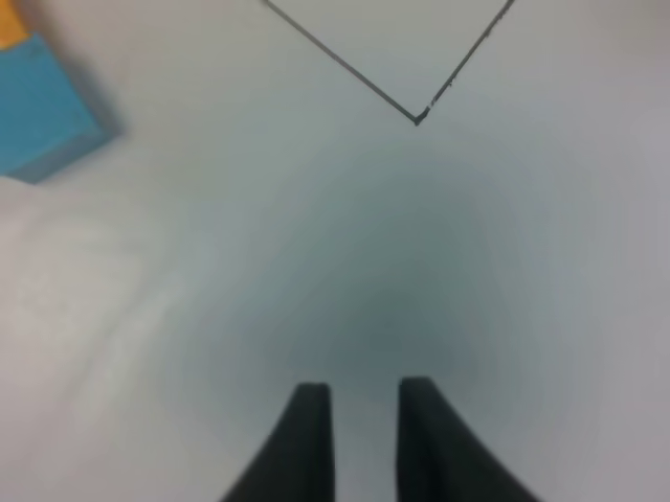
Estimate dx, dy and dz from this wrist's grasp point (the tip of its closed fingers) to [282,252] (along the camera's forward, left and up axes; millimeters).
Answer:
(174, 28, 32)

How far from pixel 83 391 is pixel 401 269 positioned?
153 mm

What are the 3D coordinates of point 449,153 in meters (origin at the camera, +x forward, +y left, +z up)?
(0.310, -0.057, 0.050)

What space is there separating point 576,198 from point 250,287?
16.9cm

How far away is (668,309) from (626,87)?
116 millimetres

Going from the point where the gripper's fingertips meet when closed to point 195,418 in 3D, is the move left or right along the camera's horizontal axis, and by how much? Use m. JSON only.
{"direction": "left", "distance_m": 0.066}

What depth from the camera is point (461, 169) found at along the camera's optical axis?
31.1cm

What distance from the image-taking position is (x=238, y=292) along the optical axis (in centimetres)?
29.0

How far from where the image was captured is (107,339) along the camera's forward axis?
0.919 ft

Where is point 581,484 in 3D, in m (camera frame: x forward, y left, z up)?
(0.314, -0.123, -0.113)

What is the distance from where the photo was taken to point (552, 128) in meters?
0.320

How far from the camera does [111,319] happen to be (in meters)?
0.281

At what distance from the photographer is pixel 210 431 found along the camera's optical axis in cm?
28.6

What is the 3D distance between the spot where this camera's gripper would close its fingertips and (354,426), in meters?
0.184

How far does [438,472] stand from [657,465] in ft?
0.961

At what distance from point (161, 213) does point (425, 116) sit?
0.438 feet

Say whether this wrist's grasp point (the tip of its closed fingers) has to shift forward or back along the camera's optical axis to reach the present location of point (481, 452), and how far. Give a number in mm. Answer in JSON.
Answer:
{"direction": "back", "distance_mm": 30}

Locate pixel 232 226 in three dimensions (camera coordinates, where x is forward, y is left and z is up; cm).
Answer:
(29.2, 4.6, 1.3)

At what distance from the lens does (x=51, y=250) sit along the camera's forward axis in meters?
0.280

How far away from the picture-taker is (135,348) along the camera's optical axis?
0.281 meters

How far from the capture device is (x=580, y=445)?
316mm
